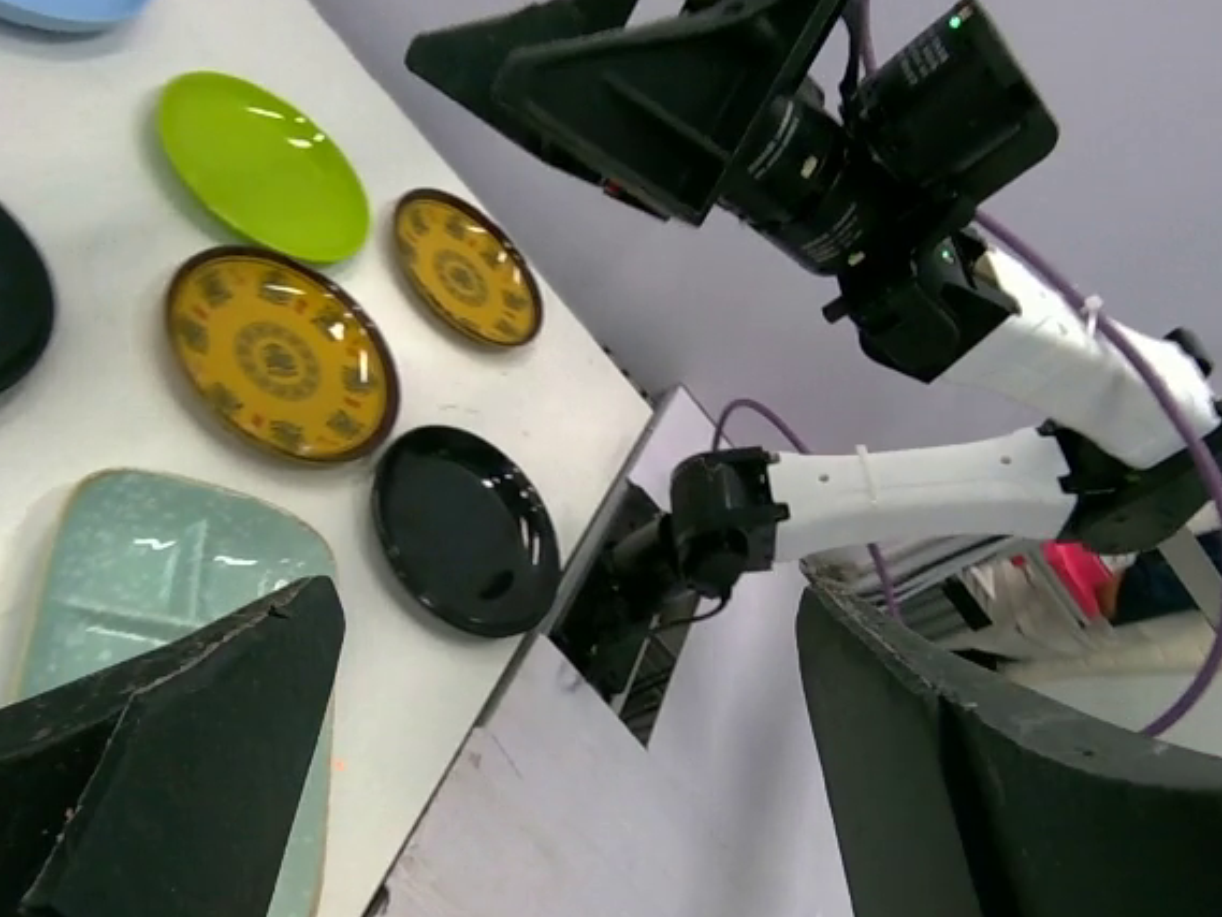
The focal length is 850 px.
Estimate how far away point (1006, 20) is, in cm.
62.2
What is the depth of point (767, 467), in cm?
57.3
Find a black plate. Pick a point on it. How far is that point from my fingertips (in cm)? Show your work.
Where the fingertips would meet: at (563, 599), depth ≈ 14.9 cm
Black plate: at (464, 527), depth ≈ 56.1 cm
Ahead = object depth − fingertip depth = 56.1 − 14.9 = 41.2 cm
Right of the fingertips ≈ -8.0 cm
Down from the fingertips ≈ -0.1 cm
Distance = √(ahead² + right² + down²) = √(41.2² + (-8.0)² + (-0.1)²) = 42.0 cm
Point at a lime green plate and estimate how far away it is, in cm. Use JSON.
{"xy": [250, 153], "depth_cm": 57.2}
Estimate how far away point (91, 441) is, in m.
0.411
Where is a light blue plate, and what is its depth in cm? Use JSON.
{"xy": [159, 555], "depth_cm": 40.4}
